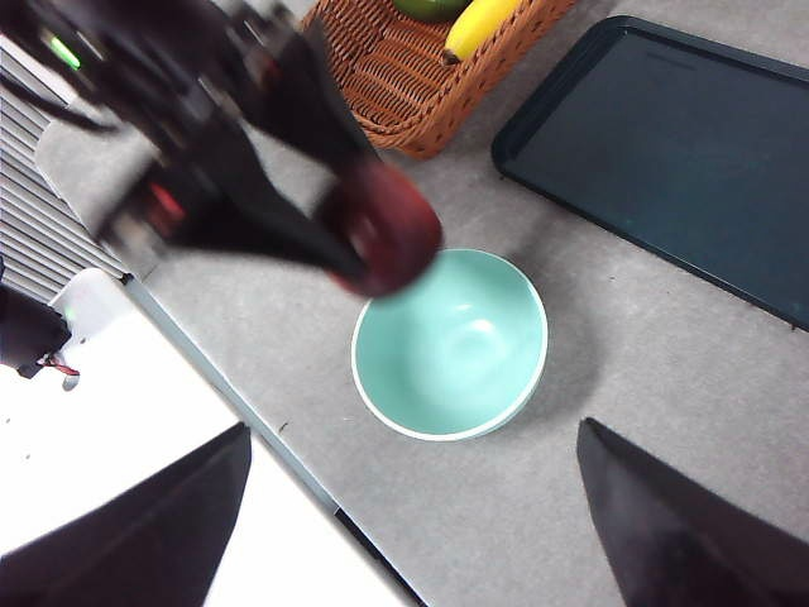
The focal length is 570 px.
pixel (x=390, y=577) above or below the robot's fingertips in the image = Below.
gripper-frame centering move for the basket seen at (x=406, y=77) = 0.01m to the left; 0.07m up.
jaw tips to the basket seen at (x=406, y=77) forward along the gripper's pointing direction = 0.44m.
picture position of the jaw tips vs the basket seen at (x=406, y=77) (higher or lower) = Lower.
